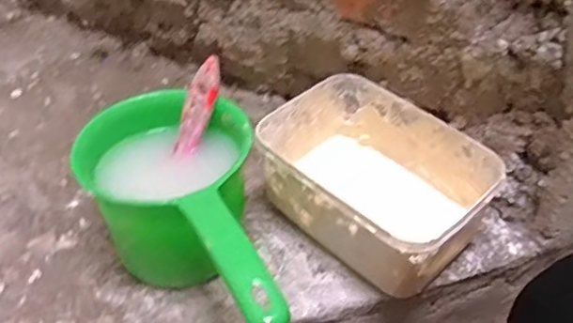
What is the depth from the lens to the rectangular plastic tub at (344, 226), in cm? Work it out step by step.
Opposite edges: (279, 106), (466, 247)
True span across the view: about 20.8 cm
Apparent span = sqrt((466 - 279)^2 + (247 - 106)^2) = 234 px
Focal length: about 590 px
Distance from the camera = focal length * true span / apparent span = 590 * 20.8 / 234 = 52.4 cm
